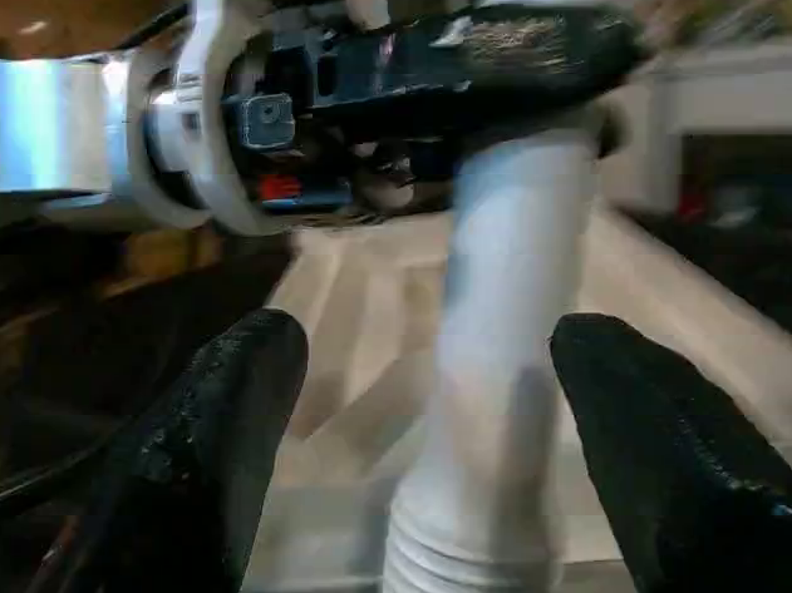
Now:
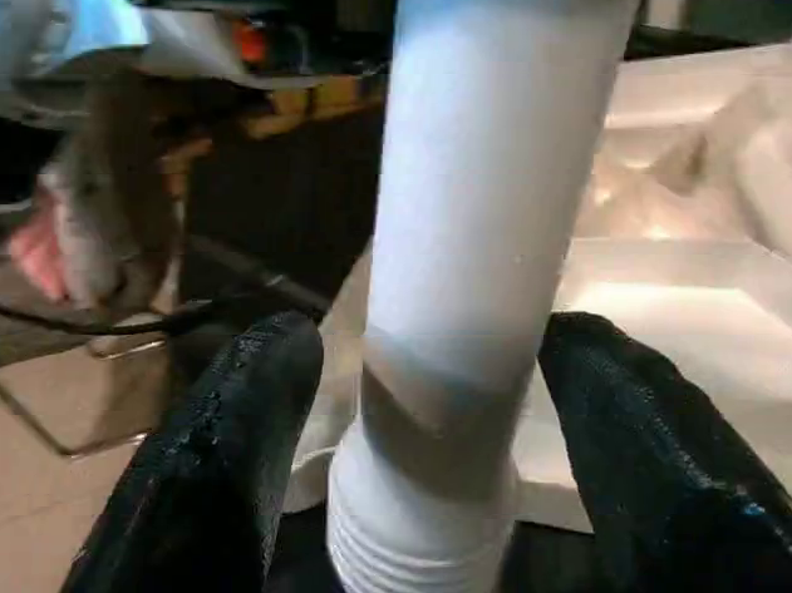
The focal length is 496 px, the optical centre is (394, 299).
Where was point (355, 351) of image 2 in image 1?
hidden
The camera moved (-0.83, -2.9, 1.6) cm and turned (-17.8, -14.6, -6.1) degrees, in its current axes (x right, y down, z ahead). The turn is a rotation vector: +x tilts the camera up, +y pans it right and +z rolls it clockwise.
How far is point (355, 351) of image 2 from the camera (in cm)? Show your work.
Match in image 1: hidden, so can't triangulate
Depth ≈ 26.9 cm
